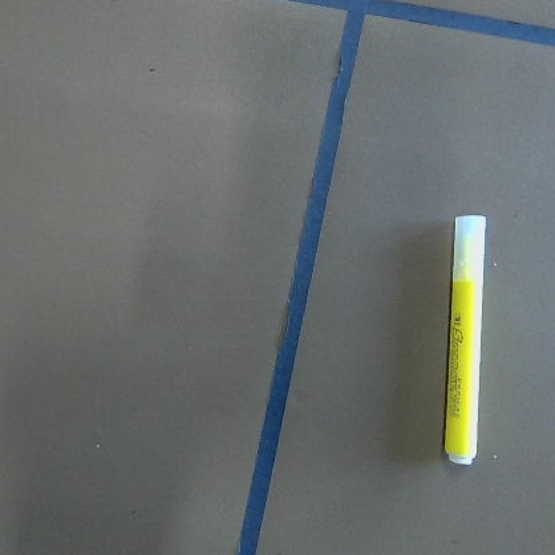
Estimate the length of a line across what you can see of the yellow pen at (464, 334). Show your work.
True span: about 13.4 cm
Endpoints: (460, 464), (469, 215)
Apparent span = sqrt((469 - 460)^2 + (464 - 215)^2) = 249 px
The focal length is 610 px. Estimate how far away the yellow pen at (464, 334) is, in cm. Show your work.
Distance from the camera = focal length * true span / apparent span = 610 * 13.4 / 249 = 32.8 cm
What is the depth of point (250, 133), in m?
0.358
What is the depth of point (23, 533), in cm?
35.0
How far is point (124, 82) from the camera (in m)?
0.364
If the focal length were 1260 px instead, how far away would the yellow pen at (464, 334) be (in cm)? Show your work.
Distance from the camera = focal length * true span / apparent span = 1260 * 13.4 / 249 = 67.8 cm
